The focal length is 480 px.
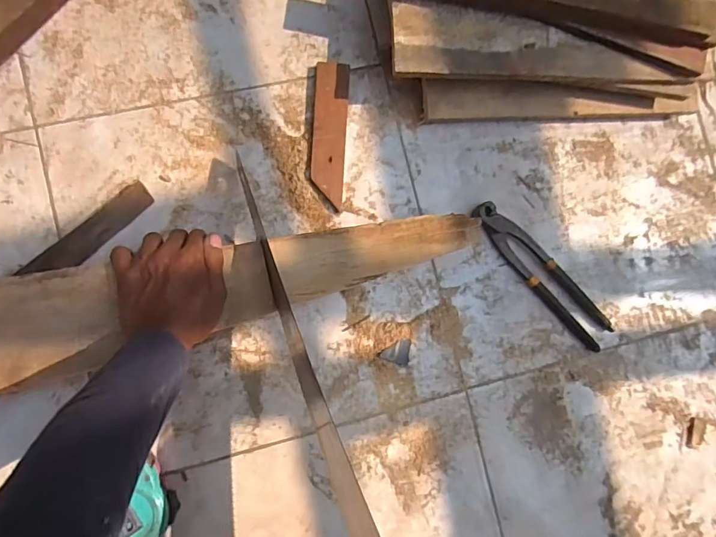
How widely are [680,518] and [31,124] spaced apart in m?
0.889

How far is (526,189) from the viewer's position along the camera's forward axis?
1.980ft

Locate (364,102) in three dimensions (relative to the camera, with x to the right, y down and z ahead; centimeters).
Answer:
(0.7, -19.9, 57.4)

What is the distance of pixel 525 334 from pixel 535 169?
204 millimetres

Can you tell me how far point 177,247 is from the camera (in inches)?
17.50

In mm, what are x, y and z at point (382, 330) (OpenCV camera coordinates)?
(27, 72, 554)

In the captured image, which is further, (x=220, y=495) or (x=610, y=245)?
(x=610, y=245)

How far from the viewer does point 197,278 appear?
43.5 cm

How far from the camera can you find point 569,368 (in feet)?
1.953

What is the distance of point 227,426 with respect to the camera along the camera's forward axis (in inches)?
20.39

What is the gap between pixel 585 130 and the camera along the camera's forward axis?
62.7 cm

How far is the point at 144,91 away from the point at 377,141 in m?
0.275

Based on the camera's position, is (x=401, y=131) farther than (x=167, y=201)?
Yes

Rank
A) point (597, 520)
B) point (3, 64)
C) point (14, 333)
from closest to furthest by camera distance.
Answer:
point (14, 333), point (3, 64), point (597, 520)

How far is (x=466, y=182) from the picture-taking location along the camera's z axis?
591 mm

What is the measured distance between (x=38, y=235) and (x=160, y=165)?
0.489ft

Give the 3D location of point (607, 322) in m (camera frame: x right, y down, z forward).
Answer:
(0.304, 0.066, 0.606)

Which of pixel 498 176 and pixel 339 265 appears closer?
pixel 339 265

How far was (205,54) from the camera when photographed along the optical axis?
54.4 cm

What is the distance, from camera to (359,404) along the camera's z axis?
0.545 m

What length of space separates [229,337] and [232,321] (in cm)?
6.1

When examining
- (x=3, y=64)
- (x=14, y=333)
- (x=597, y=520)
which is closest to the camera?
(x=14, y=333)

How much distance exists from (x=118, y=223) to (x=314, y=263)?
0.222 m
